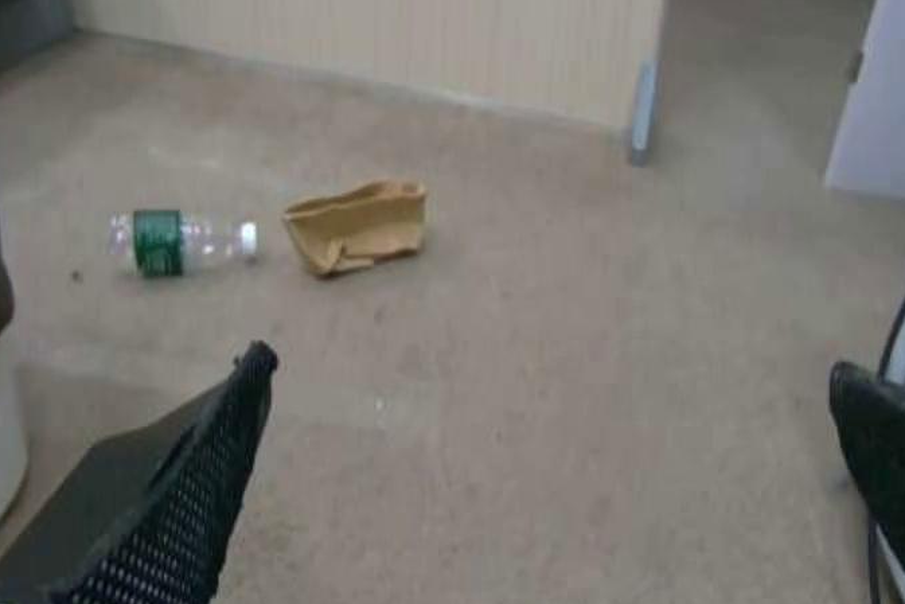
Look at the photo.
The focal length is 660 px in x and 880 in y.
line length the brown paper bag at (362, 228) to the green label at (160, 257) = 9.9 inches
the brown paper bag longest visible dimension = 7.3 inches
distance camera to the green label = 32.2 inches
